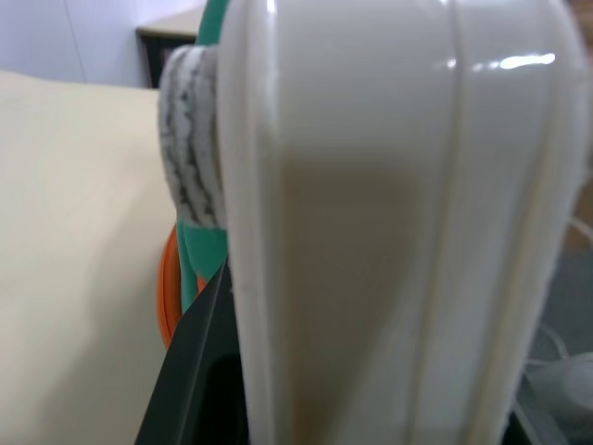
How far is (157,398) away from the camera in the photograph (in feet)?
0.193

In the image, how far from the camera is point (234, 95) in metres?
0.055

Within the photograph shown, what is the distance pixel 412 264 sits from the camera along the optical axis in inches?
2.36

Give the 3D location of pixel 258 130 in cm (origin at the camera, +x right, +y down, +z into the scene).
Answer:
(-0.6, -1.4, 5.3)

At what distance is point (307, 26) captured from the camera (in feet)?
0.179

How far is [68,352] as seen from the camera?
223mm

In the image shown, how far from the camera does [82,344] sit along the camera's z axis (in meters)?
0.228

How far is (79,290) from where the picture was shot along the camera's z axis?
0.870ft

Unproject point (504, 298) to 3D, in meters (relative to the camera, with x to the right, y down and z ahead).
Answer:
(0.035, 0.013, 0.062)

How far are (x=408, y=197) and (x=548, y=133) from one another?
0.073ft

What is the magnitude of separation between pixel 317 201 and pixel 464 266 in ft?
0.088

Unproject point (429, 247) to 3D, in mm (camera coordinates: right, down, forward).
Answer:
(21, 4, 59)

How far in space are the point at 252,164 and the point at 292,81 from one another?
1.3 cm

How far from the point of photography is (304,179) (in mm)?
55

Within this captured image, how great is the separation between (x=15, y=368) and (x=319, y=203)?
0.247 metres

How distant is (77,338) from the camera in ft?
0.759

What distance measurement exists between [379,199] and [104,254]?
0.973 feet

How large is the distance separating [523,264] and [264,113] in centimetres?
4.8
